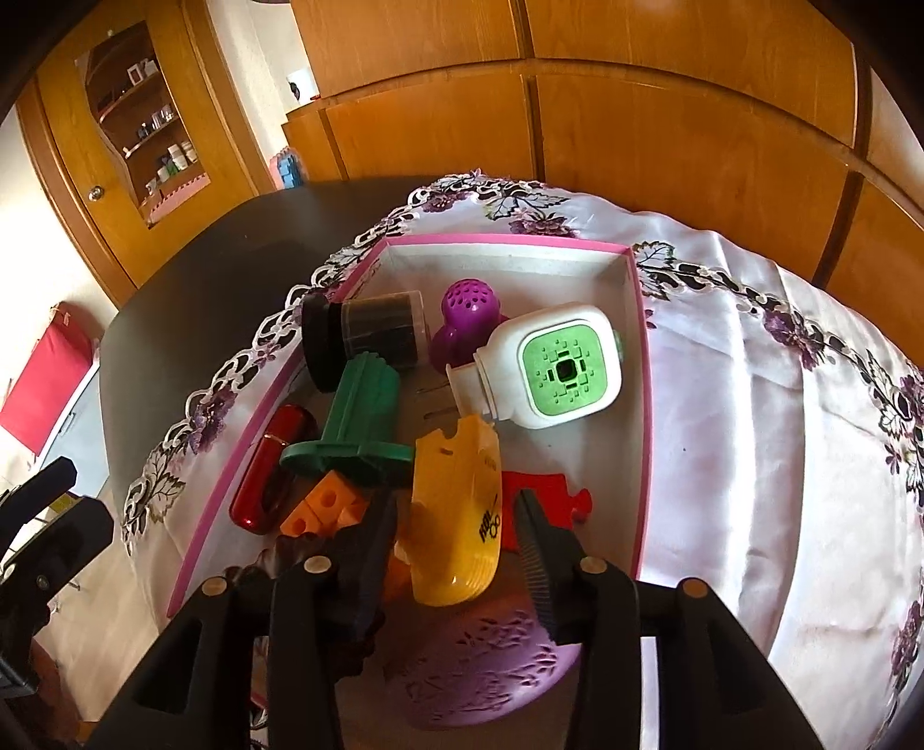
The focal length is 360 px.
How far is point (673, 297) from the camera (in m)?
0.211
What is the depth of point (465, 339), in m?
0.184
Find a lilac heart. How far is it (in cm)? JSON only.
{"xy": [480, 670], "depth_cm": 9.1}
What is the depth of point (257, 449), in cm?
16.7
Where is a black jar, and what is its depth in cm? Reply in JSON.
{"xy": [364, 341], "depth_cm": 17.3}
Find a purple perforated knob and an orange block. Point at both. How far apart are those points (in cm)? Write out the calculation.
Purple perforated knob: pixel (468, 323), depth ≈ 17.9 cm
Orange block: pixel (324, 508), depth ≈ 14.1 cm
Gap in the image plane ≈ 10.6 cm
Depth gap = 17.9 − 14.1 = 3.8 cm
Total distance = √(gap in the image plane² + depth gap²) = √(10.6² + 3.8²) = 11.3 cm
